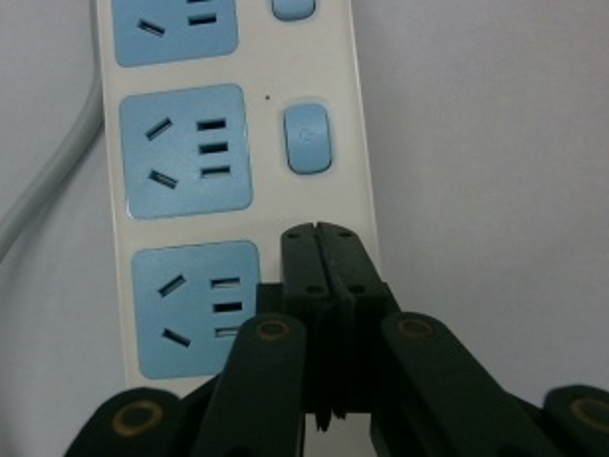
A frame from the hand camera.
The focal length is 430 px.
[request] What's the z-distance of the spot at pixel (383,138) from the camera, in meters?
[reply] It's roughly 0.14 m from the lens.
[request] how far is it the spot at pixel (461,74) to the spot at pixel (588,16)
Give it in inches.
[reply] Straight line: 2 in.
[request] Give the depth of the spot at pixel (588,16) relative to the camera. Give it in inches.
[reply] Looks like 6 in.
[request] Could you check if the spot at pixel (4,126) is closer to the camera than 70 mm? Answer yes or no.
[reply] No
